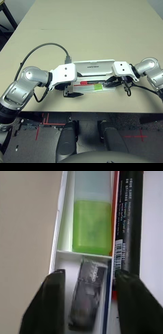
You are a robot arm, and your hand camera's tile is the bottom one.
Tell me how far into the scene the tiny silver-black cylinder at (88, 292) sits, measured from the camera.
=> 5 in
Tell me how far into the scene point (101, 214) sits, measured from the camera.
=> 6 in
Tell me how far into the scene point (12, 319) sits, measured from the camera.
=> 5 in
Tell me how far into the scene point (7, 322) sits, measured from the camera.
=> 5 in
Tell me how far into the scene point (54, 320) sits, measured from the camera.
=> 3 in
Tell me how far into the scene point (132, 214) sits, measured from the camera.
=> 6 in
